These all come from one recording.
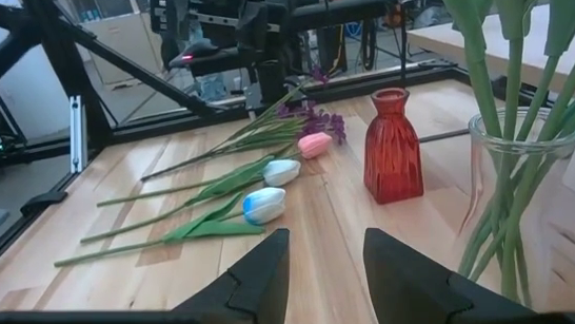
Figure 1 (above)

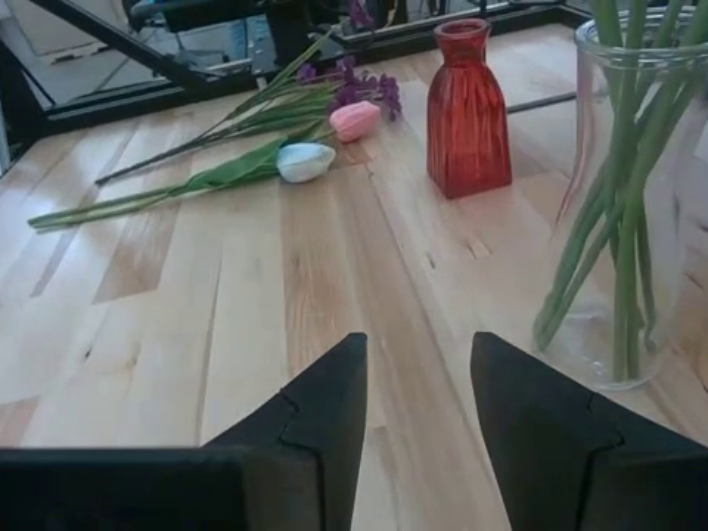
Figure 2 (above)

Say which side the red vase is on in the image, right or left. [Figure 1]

right

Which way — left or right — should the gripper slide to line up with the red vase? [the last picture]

right

